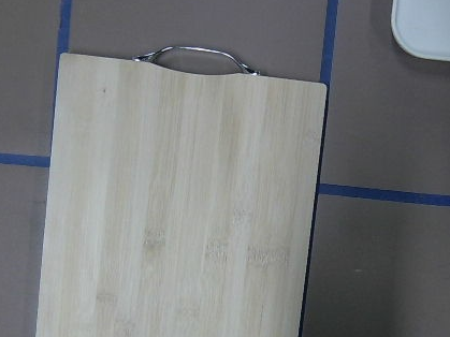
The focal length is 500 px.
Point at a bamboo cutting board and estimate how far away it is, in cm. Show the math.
Location: (184, 172)
Endpoints: (45, 231), (305, 260)
Size in the image = sqrt((305 - 45)**2 + (260 - 231)**2) = 262 px
Physical size ~ 24.0 cm
Distance from the camera = focal length * physical size / size in the image = 500 * 24.0 / 262 = 45.8 cm
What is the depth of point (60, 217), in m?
0.46
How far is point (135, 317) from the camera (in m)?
0.46
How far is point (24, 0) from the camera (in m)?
0.45
